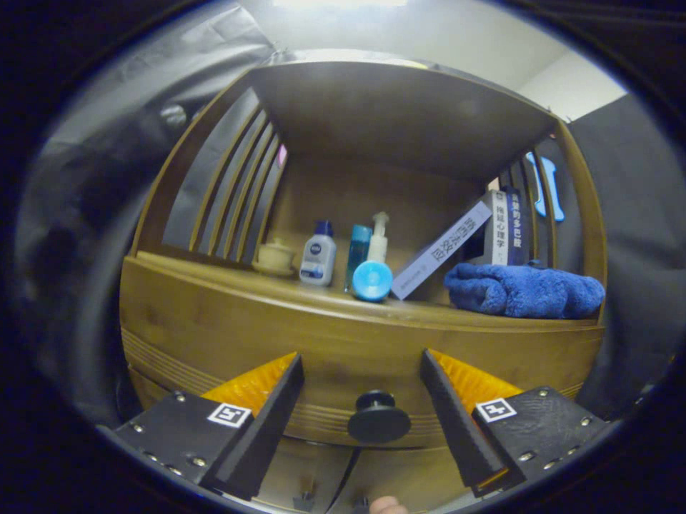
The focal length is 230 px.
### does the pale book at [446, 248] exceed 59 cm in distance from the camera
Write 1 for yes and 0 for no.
0

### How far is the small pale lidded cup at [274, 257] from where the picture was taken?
~43.9 cm

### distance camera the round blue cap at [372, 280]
~17.6 cm

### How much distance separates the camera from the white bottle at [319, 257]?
~44.4 cm

